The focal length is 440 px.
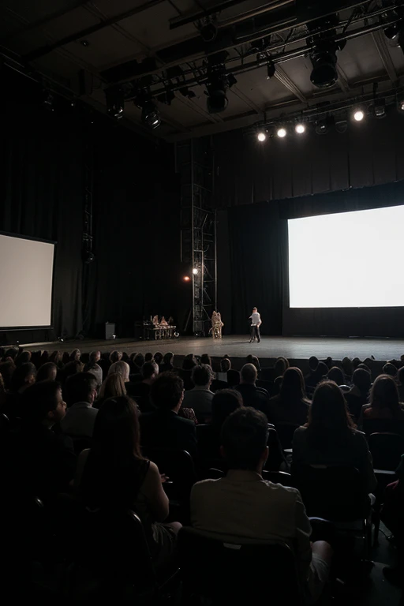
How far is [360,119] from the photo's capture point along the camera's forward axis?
1130 cm

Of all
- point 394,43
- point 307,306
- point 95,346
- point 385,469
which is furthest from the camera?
point 307,306

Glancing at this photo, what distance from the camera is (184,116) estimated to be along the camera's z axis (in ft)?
46.6

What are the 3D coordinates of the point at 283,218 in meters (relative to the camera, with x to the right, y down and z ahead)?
(2.77, -2.85, 14.80)

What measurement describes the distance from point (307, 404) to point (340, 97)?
11568 millimetres

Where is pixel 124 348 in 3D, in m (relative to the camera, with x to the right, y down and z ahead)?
(-1.87, 1.09, 10.51)

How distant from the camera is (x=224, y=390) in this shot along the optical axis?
2.98m

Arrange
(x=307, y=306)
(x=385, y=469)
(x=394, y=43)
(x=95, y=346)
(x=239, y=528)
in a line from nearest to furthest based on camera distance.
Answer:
(x=239, y=528) < (x=385, y=469) < (x=394, y=43) < (x=95, y=346) < (x=307, y=306)

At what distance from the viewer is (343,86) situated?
11.8m

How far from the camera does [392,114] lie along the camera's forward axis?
11.8 meters

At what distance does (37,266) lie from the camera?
11562 mm

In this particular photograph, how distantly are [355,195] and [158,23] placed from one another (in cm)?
747

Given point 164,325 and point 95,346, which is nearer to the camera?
point 95,346

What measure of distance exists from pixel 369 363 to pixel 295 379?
331 cm

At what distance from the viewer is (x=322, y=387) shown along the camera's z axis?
94.7 inches

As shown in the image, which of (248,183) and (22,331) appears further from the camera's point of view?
(248,183)

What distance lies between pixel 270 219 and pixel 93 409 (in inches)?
521

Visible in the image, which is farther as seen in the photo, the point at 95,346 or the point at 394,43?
the point at 95,346

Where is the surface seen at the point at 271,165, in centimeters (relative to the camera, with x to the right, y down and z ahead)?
(221, -441, 1397)

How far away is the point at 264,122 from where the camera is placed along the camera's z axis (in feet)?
41.3

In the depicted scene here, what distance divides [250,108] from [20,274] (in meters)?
8.40

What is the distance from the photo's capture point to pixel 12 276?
35.2ft

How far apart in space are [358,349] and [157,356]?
4.97 meters
